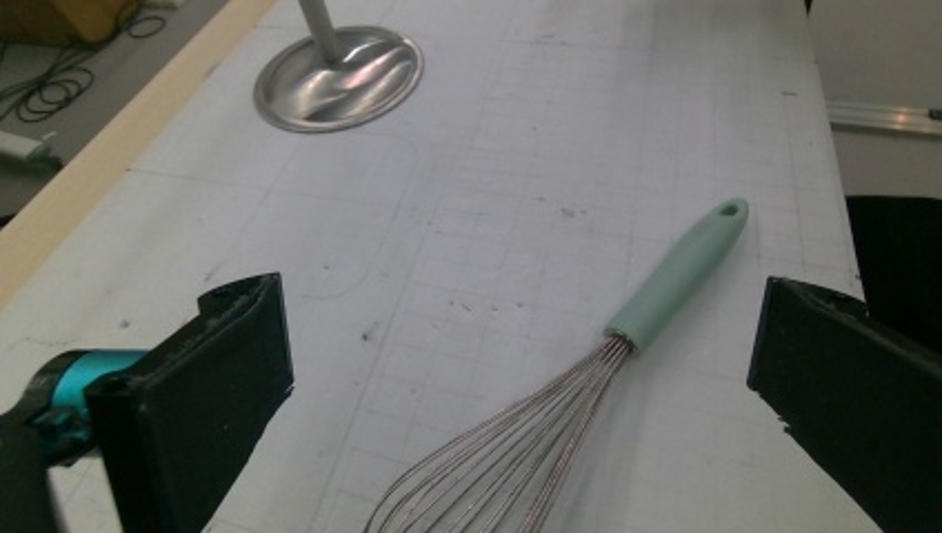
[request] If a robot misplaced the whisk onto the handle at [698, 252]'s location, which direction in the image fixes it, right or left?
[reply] Left.
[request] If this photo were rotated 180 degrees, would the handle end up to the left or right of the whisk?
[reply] Left.
